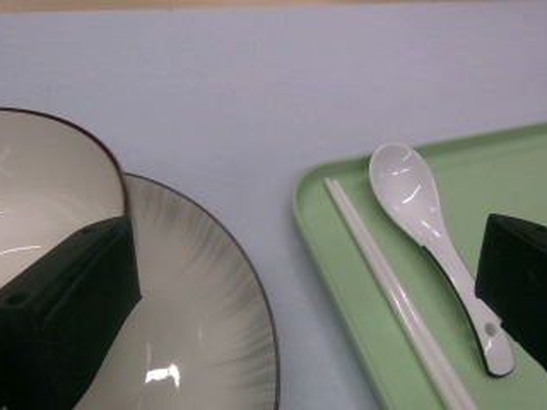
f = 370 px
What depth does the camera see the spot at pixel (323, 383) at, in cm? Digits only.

16.4

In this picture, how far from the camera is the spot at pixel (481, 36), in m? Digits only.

0.399

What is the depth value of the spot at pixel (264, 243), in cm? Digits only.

20.3

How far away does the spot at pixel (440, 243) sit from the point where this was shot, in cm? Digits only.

20.6

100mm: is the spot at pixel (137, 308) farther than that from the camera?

yes

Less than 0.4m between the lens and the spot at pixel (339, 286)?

yes

